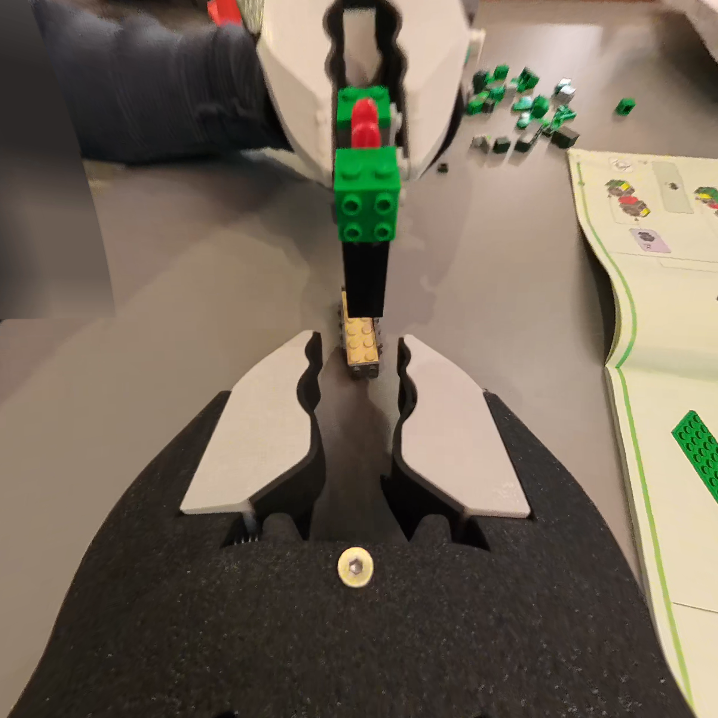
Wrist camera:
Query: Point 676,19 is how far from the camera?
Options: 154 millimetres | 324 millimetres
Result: 324 millimetres
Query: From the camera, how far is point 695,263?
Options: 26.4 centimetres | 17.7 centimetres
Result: 17.7 centimetres
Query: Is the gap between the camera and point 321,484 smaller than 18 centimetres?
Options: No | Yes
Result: Yes
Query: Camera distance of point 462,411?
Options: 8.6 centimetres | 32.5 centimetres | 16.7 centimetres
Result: 8.6 centimetres
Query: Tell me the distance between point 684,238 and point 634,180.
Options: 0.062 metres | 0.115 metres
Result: 0.062 metres
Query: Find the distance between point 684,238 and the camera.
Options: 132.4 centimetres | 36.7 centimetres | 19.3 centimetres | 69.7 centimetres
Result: 19.3 centimetres
